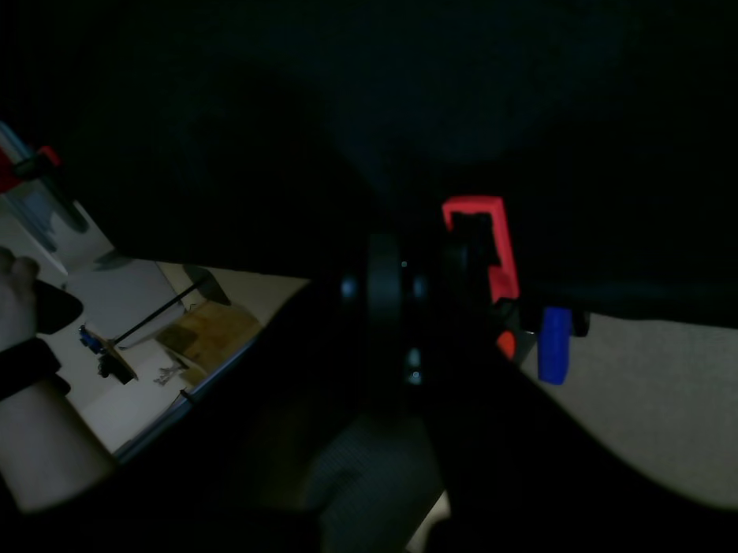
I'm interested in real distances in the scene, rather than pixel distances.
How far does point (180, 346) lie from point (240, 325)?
0.938 ft

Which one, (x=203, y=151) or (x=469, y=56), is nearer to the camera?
(x=469, y=56)

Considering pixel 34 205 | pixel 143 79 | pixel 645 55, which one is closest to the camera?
pixel 645 55

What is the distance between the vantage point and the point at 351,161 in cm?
23.9

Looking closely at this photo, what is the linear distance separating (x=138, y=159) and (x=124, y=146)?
19 mm

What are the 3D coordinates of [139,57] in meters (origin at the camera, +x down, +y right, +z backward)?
(-0.159, -0.166, -0.315)

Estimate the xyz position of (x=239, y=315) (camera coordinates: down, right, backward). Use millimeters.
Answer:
(197, -653, -2178)

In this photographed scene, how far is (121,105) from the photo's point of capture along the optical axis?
0.377 m

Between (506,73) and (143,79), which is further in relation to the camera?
(143,79)

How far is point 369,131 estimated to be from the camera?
0.718ft

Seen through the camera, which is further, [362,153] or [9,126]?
[9,126]

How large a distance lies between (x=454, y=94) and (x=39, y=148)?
0.632 metres

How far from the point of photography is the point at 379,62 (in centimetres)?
19.1

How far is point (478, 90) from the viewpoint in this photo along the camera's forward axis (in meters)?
0.168

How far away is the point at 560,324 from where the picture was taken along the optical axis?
0.887 feet

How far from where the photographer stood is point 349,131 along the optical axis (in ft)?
0.748

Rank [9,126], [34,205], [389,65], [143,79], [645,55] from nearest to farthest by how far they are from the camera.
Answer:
1. [645,55]
2. [389,65]
3. [143,79]
4. [9,126]
5. [34,205]

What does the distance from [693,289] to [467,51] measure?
12.4 centimetres

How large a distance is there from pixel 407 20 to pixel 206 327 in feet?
6.786

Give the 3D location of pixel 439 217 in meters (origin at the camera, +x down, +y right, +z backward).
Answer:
(-0.030, 0.037, -0.221)

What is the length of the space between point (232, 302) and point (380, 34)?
7.440 ft

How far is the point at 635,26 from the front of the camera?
0.406 feet

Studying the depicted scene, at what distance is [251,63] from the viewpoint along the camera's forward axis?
9.65 inches
